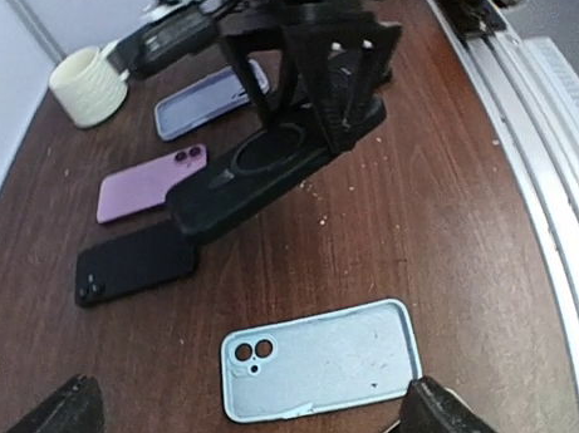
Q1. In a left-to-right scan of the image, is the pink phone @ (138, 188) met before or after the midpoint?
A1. Before

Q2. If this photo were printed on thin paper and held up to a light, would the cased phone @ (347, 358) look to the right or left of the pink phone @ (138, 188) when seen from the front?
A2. Right

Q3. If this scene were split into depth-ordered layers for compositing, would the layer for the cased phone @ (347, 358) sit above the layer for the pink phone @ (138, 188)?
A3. Yes

